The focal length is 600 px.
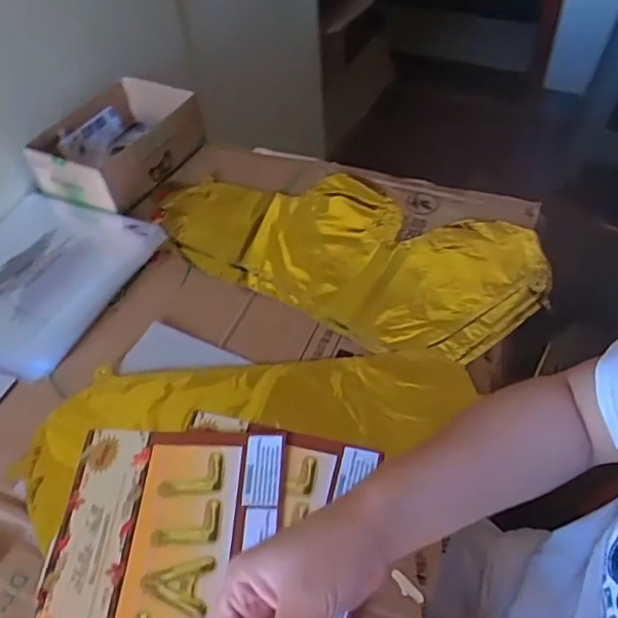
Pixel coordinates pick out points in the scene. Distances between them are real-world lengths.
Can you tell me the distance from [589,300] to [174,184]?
2.293 feet

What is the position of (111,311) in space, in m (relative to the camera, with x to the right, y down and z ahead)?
(-0.208, 0.003, 0.628)

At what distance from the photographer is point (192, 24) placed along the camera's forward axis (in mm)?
1337

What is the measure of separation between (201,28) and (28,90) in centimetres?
48.1

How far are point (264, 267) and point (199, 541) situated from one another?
0.995 feet

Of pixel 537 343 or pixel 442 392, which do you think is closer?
pixel 442 392

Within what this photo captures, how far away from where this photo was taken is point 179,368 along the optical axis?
56.1cm

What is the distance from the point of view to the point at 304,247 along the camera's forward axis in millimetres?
679

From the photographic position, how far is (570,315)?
989 mm

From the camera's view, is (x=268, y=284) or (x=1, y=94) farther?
(x=1, y=94)

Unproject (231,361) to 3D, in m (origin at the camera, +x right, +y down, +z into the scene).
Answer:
(-0.074, 0.050, 0.568)

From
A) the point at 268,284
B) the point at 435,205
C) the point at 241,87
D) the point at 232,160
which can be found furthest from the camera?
the point at 241,87

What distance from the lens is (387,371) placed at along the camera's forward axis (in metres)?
0.56

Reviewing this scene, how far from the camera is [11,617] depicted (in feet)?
1.42

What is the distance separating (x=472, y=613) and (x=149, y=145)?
630mm

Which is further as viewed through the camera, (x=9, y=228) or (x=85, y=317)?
(x=9, y=228)

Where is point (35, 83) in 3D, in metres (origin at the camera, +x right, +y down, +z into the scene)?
(-0.485, -0.399, 1.057)

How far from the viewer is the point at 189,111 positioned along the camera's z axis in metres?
0.77

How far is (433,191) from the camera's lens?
0.74 meters

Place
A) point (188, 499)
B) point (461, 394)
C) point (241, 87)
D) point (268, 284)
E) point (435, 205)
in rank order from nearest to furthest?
point (188, 499)
point (461, 394)
point (268, 284)
point (435, 205)
point (241, 87)

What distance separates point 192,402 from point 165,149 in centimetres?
37.3

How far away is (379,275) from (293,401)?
178mm

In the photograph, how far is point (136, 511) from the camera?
0.46 meters
